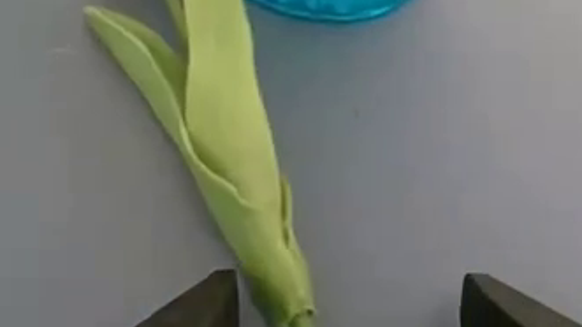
The white tulip at (225, 130) lies at roughly 110 millimeters from the camera.
The image puts pixel (477, 18) at a depth of 150 millimeters.
Pixel (424, 145) appears at a camera distance of 126 millimeters.
